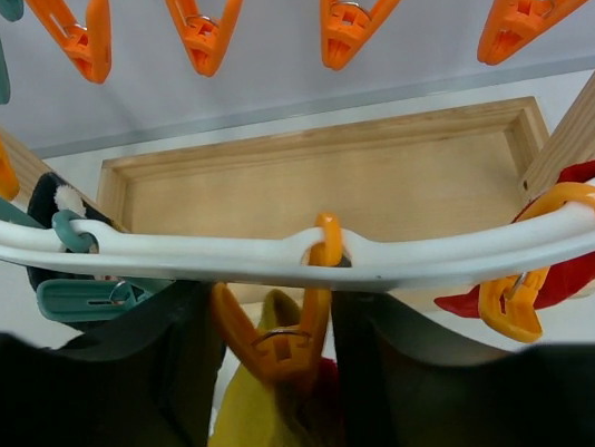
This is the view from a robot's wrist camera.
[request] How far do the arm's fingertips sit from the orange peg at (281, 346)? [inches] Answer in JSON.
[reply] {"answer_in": 1.4}
